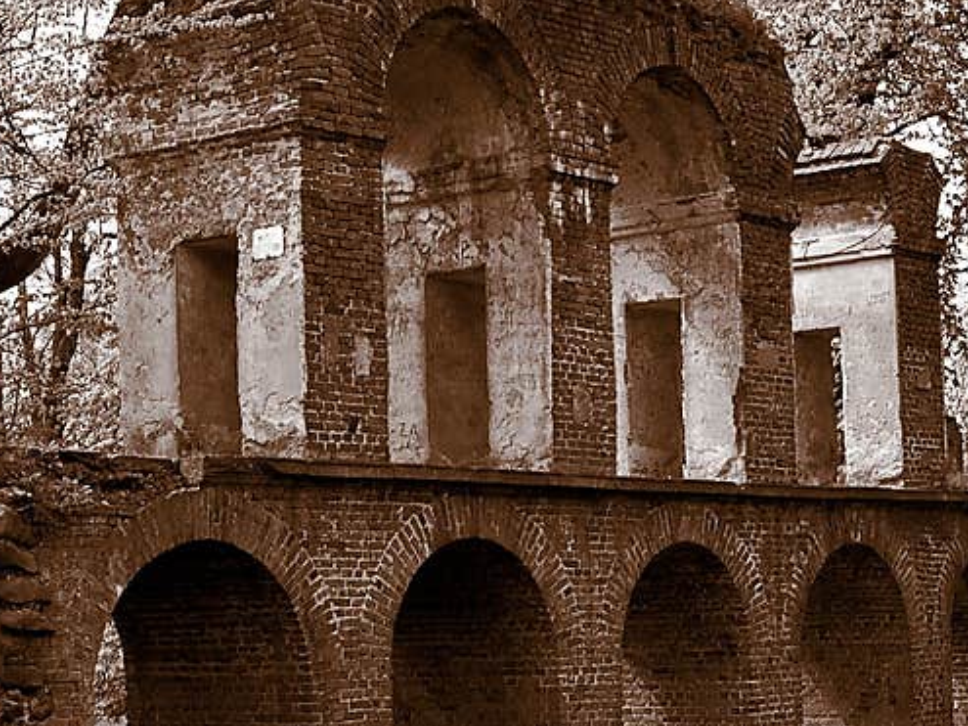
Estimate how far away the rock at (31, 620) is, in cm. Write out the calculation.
Endpoints: (0, 624), (57, 620)
Real span: about 35.0 cm
Span in the image = sqrt((57 - 0)^2 + (624 - 620)^2) = 57 px
Focal length: about 2060 px
Distance from the camera = focal length * real span / span in the image = 2060 * 35.0 / 57 = 1264.9 cm
